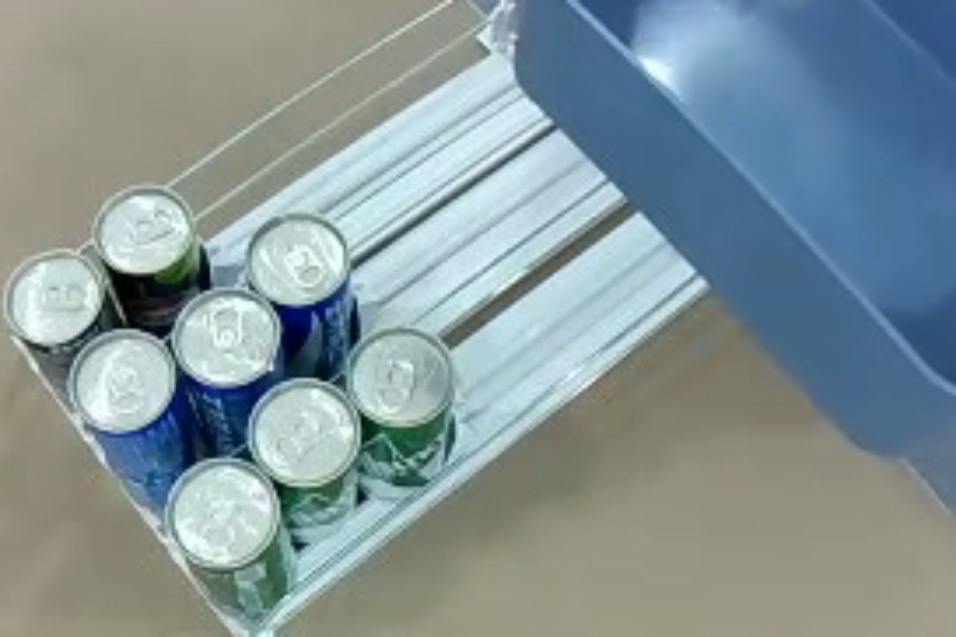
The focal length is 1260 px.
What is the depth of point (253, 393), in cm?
60.1
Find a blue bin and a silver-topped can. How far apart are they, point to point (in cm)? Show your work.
Blue bin: pixel (814, 68), depth ≈ 62.6 cm
Silver-topped can: pixel (306, 421), depth ≈ 57.8 cm
Difference across the image ≈ 32.2 cm
Depth difference = 62.6 - 57.8 = 4.8 cm
Straight-line distance = √(difference across the image² + depth difference²) = √(32.2² + 4.8²) = 32.6 cm
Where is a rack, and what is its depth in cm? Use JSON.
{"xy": [485, 229], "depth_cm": 76.3}
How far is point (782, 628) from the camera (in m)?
0.697
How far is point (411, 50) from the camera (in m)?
0.809
